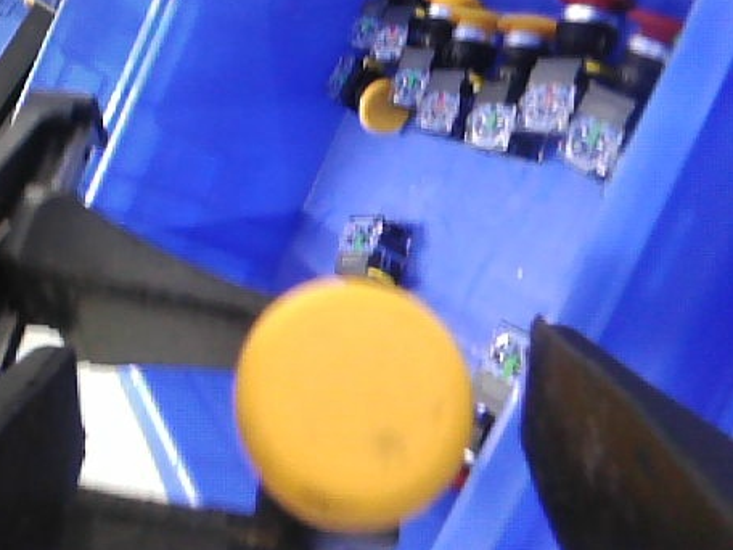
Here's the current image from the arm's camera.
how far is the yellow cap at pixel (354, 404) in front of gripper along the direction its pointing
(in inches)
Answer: ~0.3 inches.
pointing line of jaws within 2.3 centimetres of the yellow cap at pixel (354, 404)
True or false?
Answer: True.
